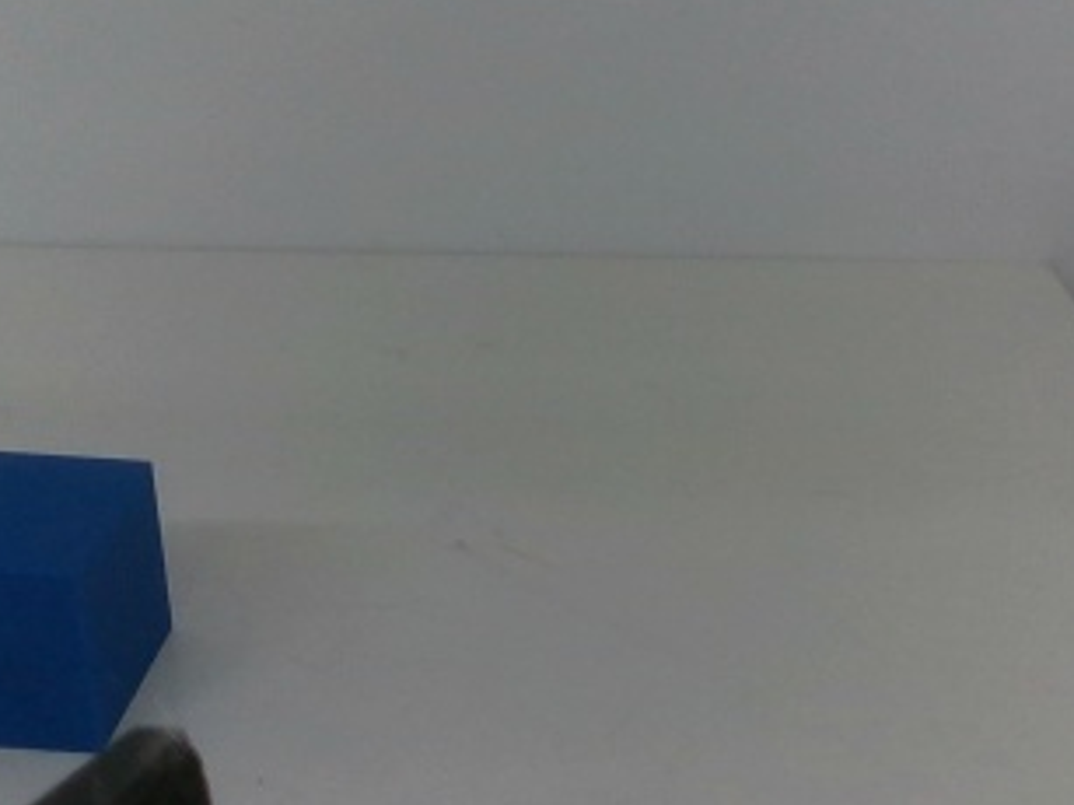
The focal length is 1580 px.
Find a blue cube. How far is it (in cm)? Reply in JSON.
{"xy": [8, 596], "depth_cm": 35.1}
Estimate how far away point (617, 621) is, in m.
0.421
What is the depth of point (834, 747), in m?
0.377
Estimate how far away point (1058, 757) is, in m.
0.376
